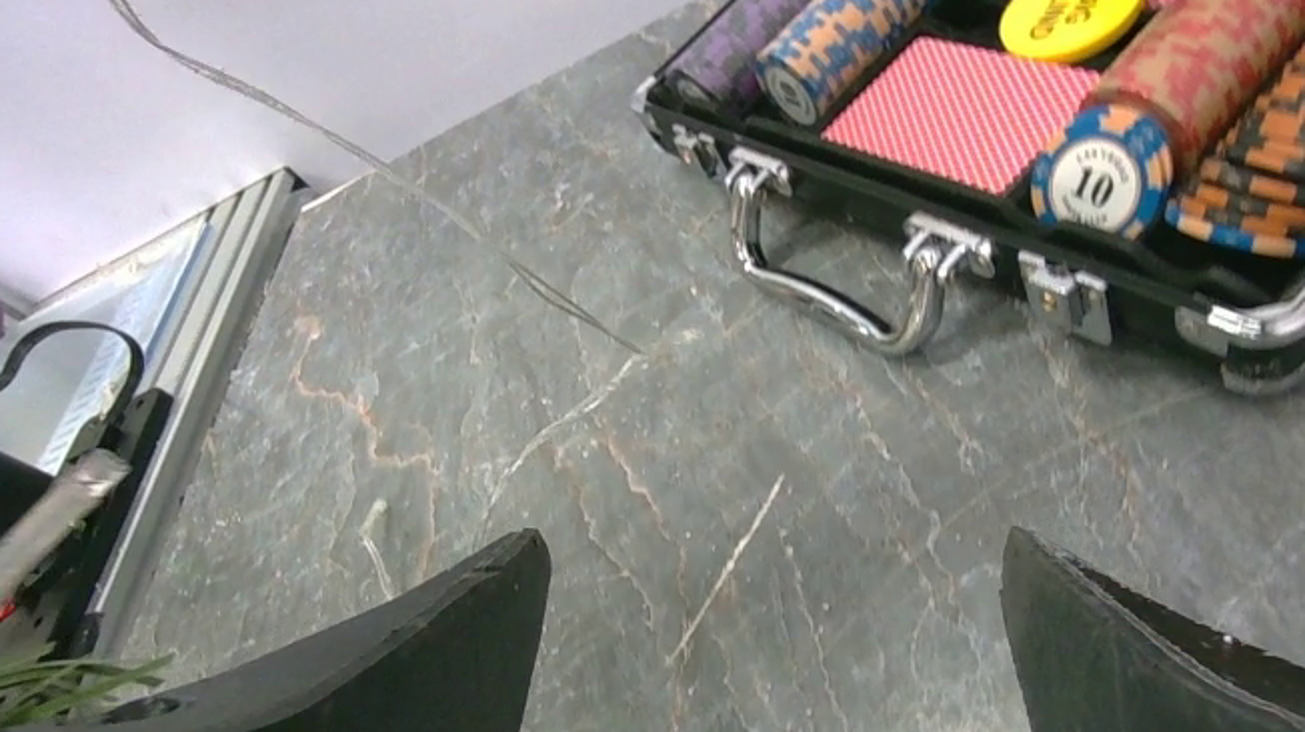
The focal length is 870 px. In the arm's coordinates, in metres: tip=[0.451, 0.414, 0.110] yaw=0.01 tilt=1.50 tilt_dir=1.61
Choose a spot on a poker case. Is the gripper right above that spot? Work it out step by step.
Poker case: at (1229, 307)
Going straight down, the gripper lands at: (916, 714)
Gap right in the picture ≈ 0.094 m
Gap up in the picture ≈ 0.073 m
Picture right, in the arm's axes = (cos(yaw), sin(yaw)) = (cos(0.01), sin(0.01)) = (1.000, 0.010)
Picture up, in the arm's axes = (-sin(yaw), cos(yaw)) = (-0.010, 1.000)
Move = gap right * picture right + gap up * picture up = 0.094 * (1.000, 0.010) + 0.073 * (-0.010, 1.000) = (0.093, 0.074) m
New position = tip + move = (0.451, 0.414) + (0.093, 0.074) = (0.544, 0.488) m
Distance to move = sqrt(0.093^2 + 0.074^2) = 0.119 m
Lined up (within 0.02 m)? 0.119 >= 0.02, so no
